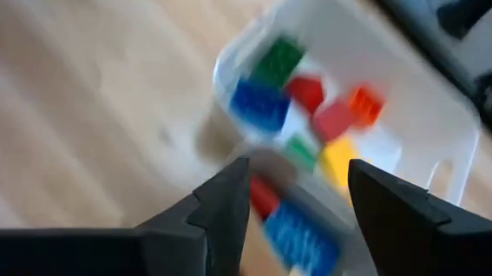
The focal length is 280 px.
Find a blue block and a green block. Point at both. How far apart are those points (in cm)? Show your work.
Blue block: pixel (259, 103), depth: about 23.5 cm
Green block: pixel (274, 68), depth: about 25.4 cm
Offset in the image plane: about 3.6 cm
Depth offset = 25.4 - 23.5 = 1.9 cm
Straight-line distance = sqrt(offset in the image plane^2 + depth offset^2) = sqrt(3.6^2 + 1.9^2) = 4.1 cm
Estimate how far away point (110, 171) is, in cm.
21.0
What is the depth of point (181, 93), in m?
0.24
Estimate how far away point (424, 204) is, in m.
0.07
